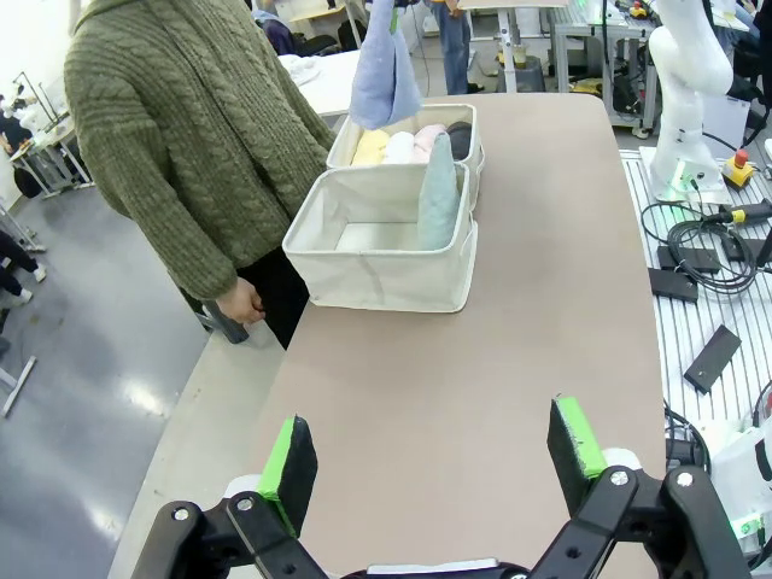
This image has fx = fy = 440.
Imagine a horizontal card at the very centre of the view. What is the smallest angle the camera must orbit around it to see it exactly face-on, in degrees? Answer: 42°
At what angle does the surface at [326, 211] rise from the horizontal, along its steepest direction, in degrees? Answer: 85°
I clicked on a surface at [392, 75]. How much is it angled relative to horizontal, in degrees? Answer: 86°
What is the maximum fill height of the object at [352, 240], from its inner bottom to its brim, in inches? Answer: 5 inches
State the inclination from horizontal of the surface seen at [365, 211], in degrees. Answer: 88°
